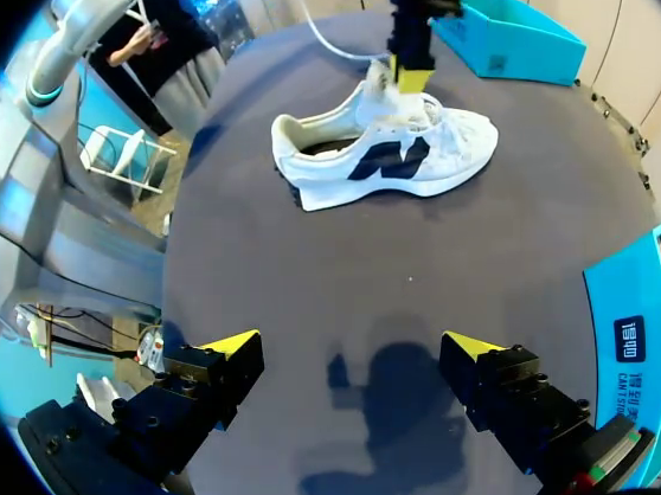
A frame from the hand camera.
Measured from the camera, the closer of the point at (x=435, y=442) and the point at (x=220, y=306) is the point at (x=435, y=442).
Measured from the camera, the point at (x=306, y=179) is 27.5 centimetres away.
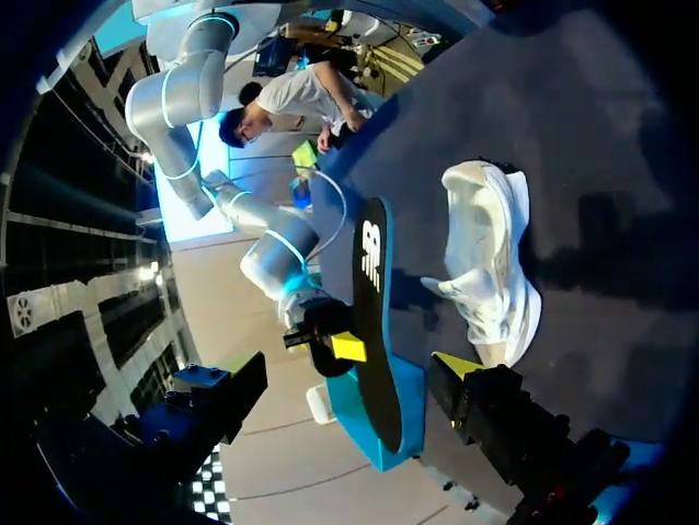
Measured from the camera, the closer of the point at (x=492, y=163) and the point at (x=463, y=294) is the point at (x=463, y=294).
Measured from the camera, the point at (x=264, y=301) is 236.4 centimetres away.
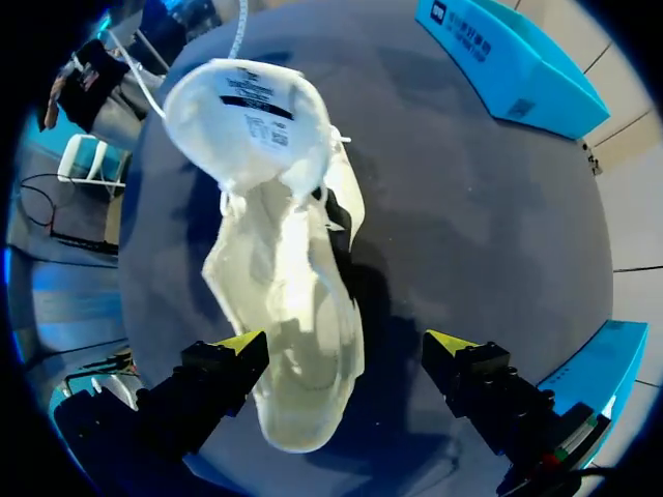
Measured from the camera, the closer of the point at (x=202, y=173) and the point at (x=440, y=340) is the point at (x=440, y=340).
Measured from the camera, the point at (x=387, y=137) is 22.3 centimetres away.
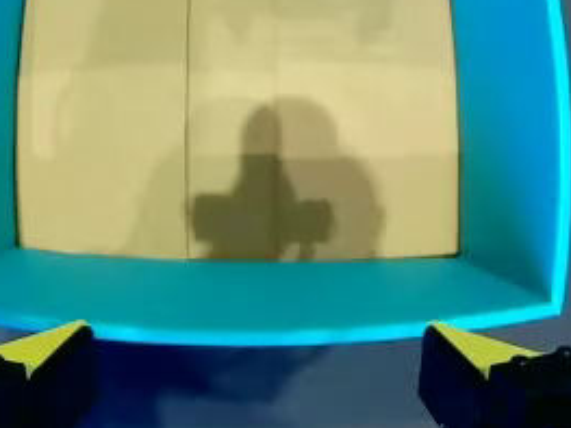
Measured from the camera, the closer of the point at (x=378, y=144) and the point at (x=535, y=198) is the point at (x=535, y=198).
Measured from the camera, the point at (x=387, y=200) is 34.7 centimetres away.
